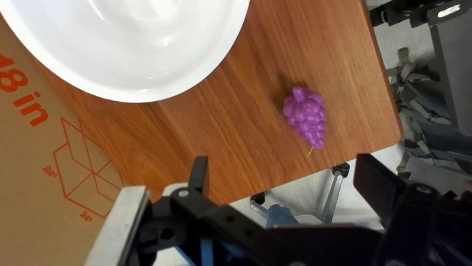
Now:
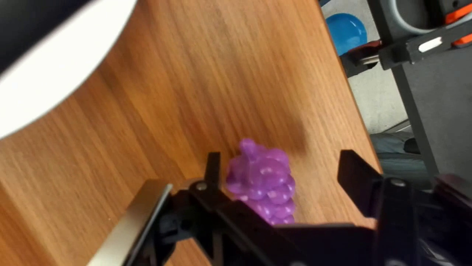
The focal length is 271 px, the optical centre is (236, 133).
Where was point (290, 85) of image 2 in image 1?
[329, 47]
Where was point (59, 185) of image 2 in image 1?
[189, 109]
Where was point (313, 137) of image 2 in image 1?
[344, 82]
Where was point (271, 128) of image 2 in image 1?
[315, 76]
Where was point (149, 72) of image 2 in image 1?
[237, 42]
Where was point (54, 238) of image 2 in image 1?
[188, 137]
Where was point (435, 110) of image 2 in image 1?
[458, 55]
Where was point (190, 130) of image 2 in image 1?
[262, 78]
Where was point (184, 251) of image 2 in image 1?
[257, 148]
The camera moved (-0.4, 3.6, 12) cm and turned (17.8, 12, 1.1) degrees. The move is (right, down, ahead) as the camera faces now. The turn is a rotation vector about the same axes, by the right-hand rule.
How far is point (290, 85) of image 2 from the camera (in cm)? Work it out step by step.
Same point in image 1: (329, 47)
Lens distortion: small
Corrected for the turn = (329, 47) rotated by (-17.8, -12, -1.1) degrees = (265, 135)
Disparity in y = 135 - 85 = 50 px
Pixels from centre = 135 - 133 = 2 px
Depth = (focal length · move down - pixels from centre · move ahead) / disparity = (271 · 3.6 - 2 · 12) / 50 = (975.6 - 24) / 50 = 951.6 / 50 = 19.0 cm
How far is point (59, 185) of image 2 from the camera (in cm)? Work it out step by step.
Same point in image 1: (189, 109)
Lens distortion: small
Corrected for the turn = (189, 109) rotated by (-17.8, -12, -1.1) degrees = (125, 197)
Disparity in x = 125 - 59 = 66 px
Pixels from centre = 125 - 236 = -111 px
Depth = (focal length · move right - pixels from centre · move ahead) / disparity = (271 · (-0.4) - (-111) · 12) / 66 = (-108.4 - (-1332)) / 66 = 1223.6 / 66 = 18.5 cm
